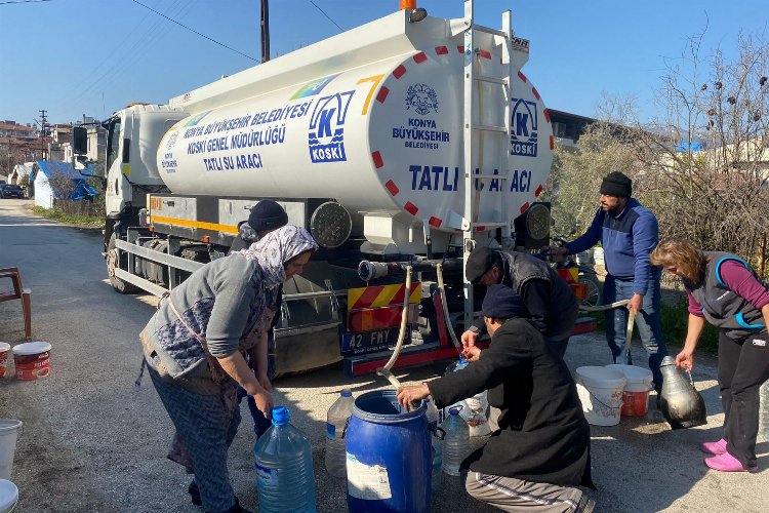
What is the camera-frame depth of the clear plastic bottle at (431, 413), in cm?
335.2
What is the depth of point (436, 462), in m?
3.383
